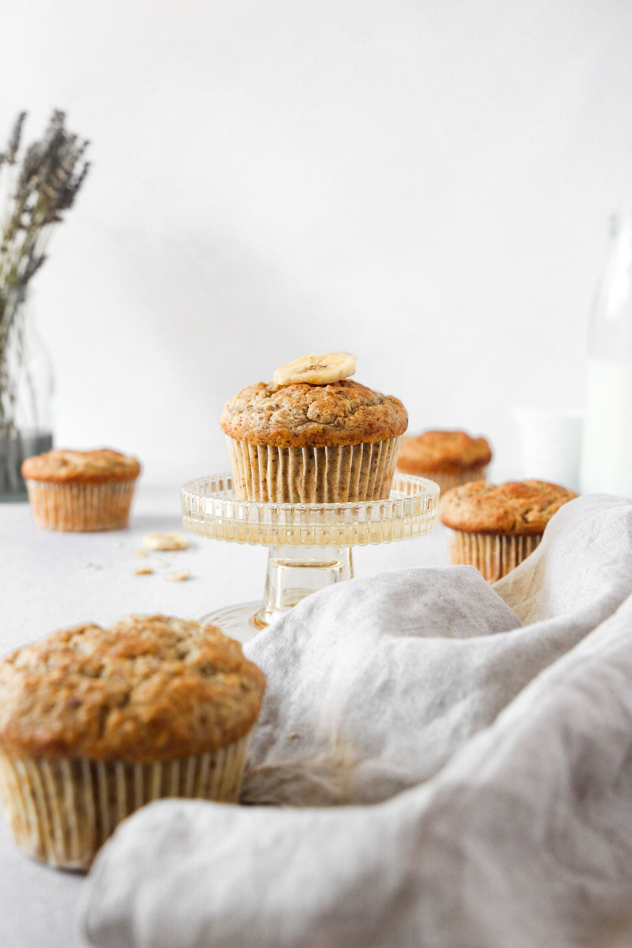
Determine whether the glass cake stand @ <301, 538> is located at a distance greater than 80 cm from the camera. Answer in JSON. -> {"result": false}
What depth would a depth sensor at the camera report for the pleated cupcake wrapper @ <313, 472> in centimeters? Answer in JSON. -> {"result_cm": 51.9}
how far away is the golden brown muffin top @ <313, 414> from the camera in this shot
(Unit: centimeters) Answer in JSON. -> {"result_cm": 50.6}
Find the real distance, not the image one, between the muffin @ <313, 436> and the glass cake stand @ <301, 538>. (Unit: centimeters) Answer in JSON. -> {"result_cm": 4.0}
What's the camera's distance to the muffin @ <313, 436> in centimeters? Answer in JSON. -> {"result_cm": 50.5}
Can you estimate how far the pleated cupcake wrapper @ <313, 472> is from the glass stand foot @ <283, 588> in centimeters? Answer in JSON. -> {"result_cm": 5.4}
